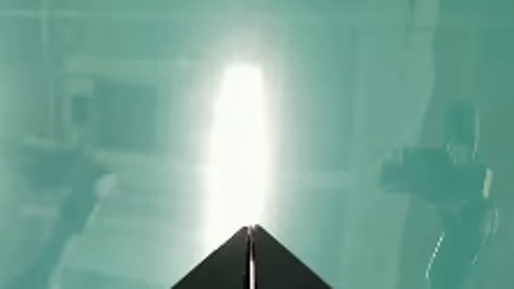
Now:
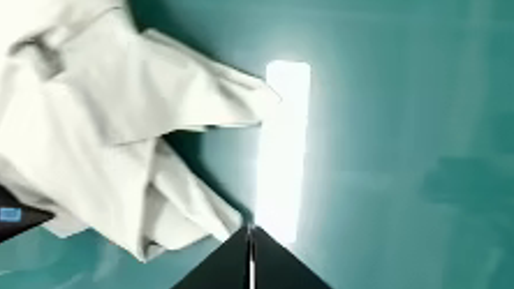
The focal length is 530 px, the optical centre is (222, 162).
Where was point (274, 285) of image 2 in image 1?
on the gripper
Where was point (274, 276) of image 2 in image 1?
on the gripper
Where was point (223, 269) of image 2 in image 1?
on the gripper
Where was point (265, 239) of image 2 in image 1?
on the gripper
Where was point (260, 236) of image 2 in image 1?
on the gripper
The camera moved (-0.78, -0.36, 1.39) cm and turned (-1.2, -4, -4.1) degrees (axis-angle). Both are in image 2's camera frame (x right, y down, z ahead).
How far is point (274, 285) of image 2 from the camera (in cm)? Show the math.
In image 1: it moves with the camera, so can't triangulate
Estimated depth ~ 12.8 cm
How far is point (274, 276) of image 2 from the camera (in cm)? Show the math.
In image 1: it moves with the camera, so can't triangulate
Estimated depth ~ 13.1 cm
